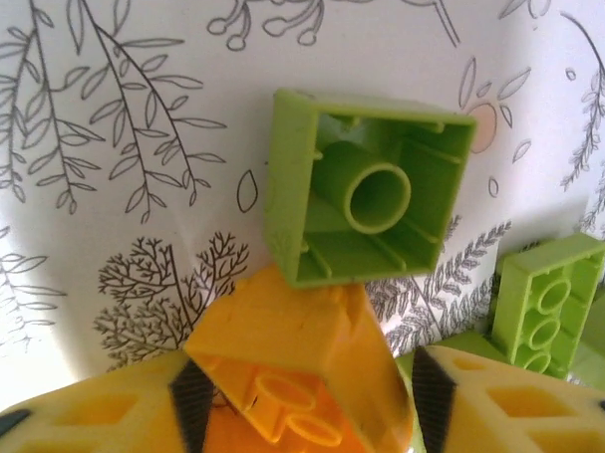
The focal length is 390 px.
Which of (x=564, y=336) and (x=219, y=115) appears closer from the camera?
(x=219, y=115)

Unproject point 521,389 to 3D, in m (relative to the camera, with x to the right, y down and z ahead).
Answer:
(0.039, 0.029, 0.069)

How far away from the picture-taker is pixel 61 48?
6.1 cm

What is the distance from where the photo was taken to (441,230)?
0.074 metres

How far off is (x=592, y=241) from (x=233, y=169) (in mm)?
111

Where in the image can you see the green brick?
(366, 186)

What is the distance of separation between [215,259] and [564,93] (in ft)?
0.331

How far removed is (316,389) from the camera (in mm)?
73

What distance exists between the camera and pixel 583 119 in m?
0.109

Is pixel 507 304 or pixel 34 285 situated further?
pixel 507 304

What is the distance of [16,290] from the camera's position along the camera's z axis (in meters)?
0.075

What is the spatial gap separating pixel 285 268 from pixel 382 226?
19mm

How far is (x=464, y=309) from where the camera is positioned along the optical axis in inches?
5.03

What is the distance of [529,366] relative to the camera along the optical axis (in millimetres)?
138

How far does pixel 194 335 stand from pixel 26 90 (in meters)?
0.052

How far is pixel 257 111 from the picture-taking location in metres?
0.076

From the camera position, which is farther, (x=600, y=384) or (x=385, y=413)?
(x=600, y=384)

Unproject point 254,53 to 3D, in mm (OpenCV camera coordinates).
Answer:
(-9, -32, 71)
